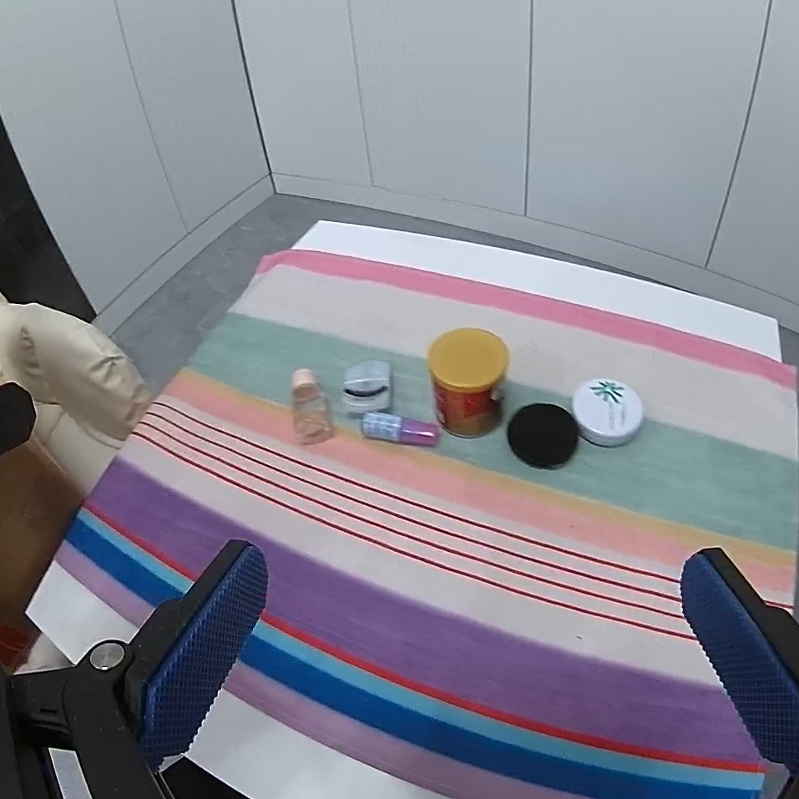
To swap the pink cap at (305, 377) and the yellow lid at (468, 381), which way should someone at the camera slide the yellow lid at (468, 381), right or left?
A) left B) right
A)
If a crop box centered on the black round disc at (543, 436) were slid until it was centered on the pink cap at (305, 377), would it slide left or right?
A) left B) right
A)
